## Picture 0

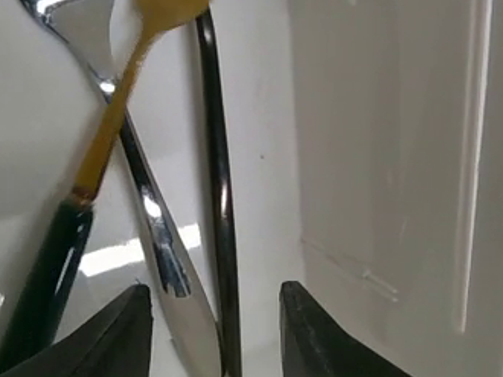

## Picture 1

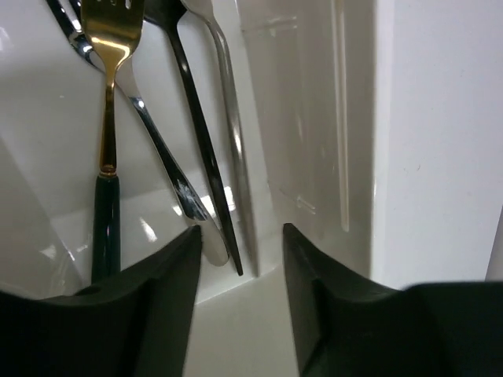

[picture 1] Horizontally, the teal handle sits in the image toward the left.
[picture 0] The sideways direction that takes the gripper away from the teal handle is right.
